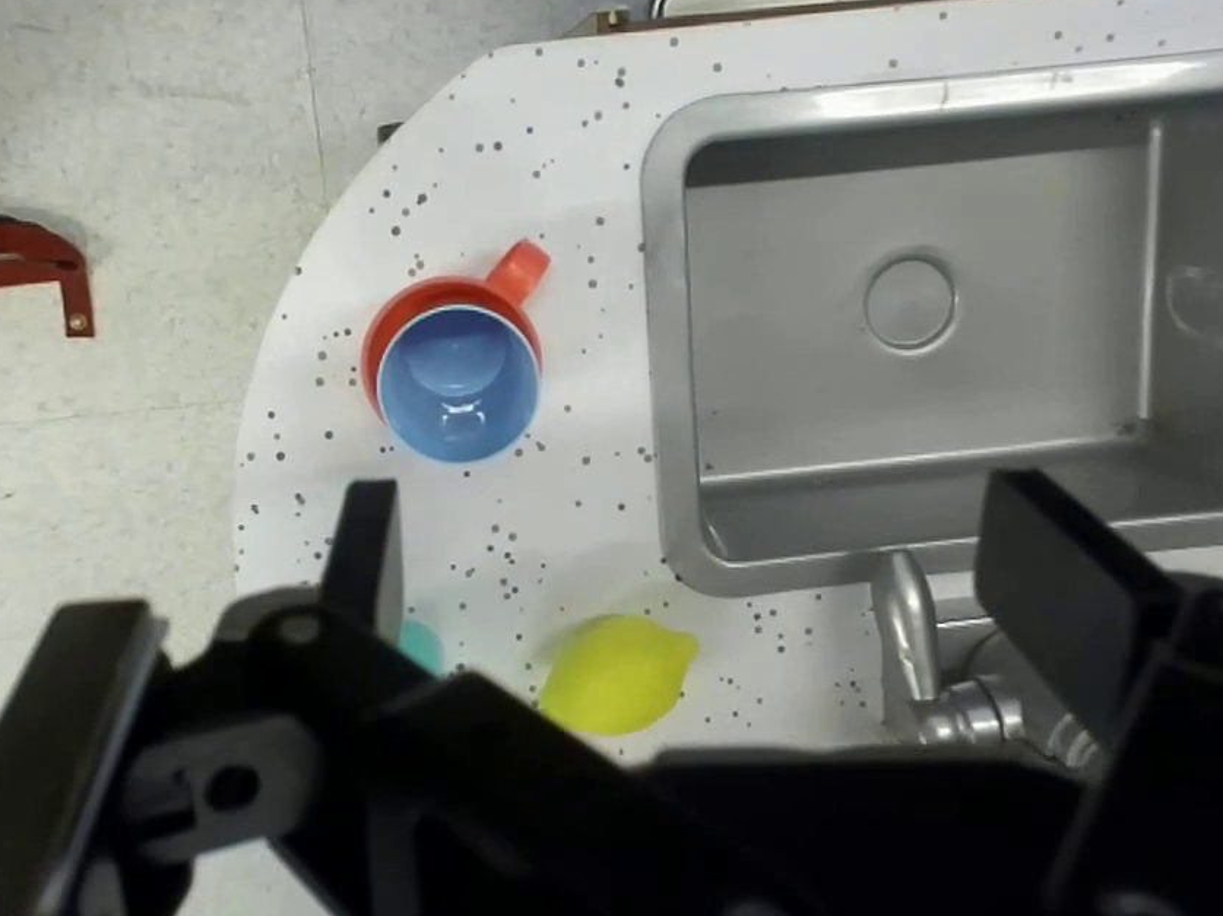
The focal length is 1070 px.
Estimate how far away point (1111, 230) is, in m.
0.44
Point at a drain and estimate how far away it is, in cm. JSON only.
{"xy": [909, 288], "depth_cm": 44.5}
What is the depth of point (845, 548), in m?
0.40
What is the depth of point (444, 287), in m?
0.33
